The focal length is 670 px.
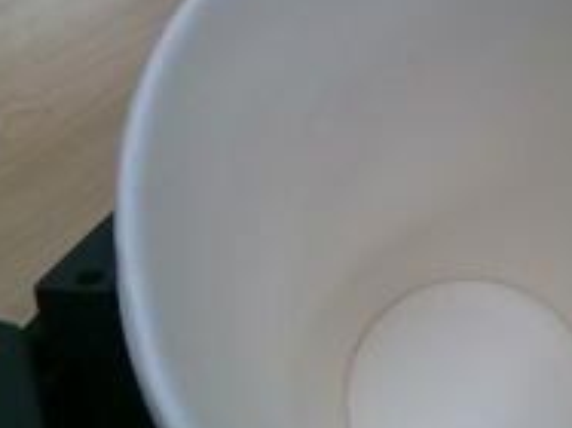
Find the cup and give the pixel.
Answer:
[536,218]

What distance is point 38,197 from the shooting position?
0.772 feet

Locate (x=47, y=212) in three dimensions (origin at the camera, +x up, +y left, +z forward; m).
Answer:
(0.001, 0.075, 0.233)

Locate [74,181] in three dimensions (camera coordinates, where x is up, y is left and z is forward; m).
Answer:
(0.011, 0.068, 0.238)

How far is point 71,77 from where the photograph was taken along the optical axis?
0.258 metres

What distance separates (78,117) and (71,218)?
0.040 metres

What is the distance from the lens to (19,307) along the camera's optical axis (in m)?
0.218

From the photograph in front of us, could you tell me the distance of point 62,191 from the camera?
0.237 metres

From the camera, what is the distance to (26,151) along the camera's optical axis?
0.799 feet

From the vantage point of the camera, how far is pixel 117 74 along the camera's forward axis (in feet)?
0.848

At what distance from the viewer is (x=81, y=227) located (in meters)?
0.230

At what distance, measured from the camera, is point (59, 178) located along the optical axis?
0.782 feet
